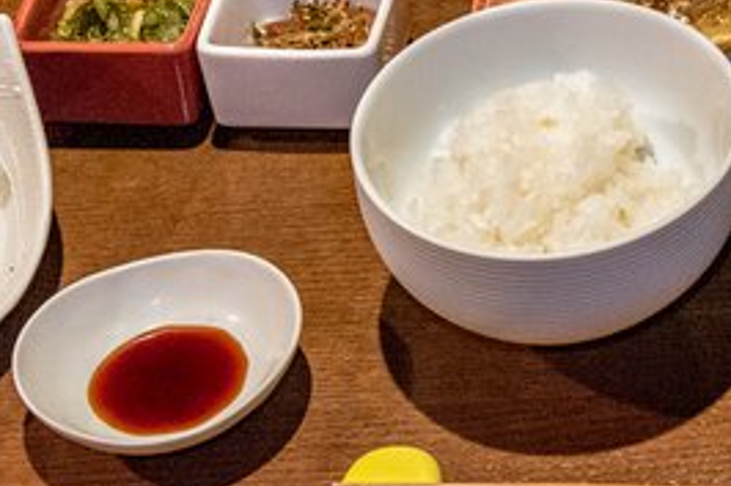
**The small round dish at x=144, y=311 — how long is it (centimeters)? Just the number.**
9.1

